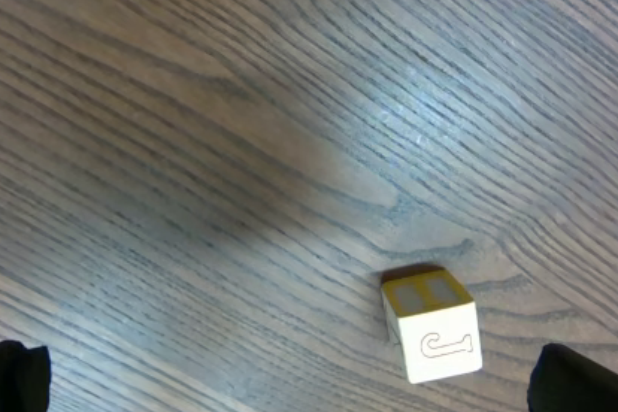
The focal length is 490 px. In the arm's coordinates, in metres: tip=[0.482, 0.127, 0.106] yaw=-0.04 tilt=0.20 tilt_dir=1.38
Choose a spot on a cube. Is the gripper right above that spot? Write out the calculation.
Cube: at (427, 302)
Going straight down, the gripper lands at: (262, 213)
Error right in the picture ≈ 0.064 m
Error up in the picture ≈ -0.028 m
Picture right, in the arm's axes = (cos(yaw), sin(yaw)) = (cos(-0.04), sin(-0.04)) = (0.999, -0.040)
Picture up, in the arm's axes = (-sin(yaw), cos(yaw)) = (0.040, 0.999)
Move = error right × picture right + error up × picture up = 0.064 × (0.999, -0.040) + (-0.028) × (0.040, 0.999) = (0.063, -0.031) m
Goal = tip + move = (0.482, 0.127) + (0.063, -0.031) = (0.545, 0.096) m
Length of the move = √(0.063² + (-0.031)²) = 0.070 m
Lined up (within 0.02 m)? 0.070 ≥ 0.02, so no
